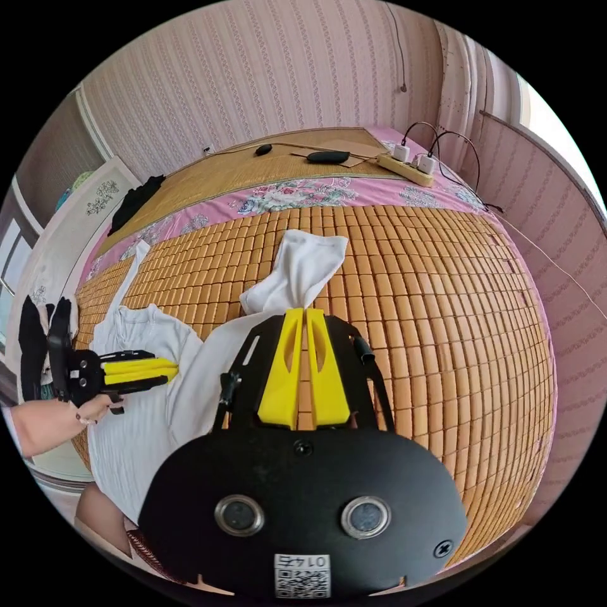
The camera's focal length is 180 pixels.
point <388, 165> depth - 42 centimetres
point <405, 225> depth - 32 centimetres
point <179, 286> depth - 34 centimetres
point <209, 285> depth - 33 centimetres
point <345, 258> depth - 30 centimetres
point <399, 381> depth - 21 centimetres
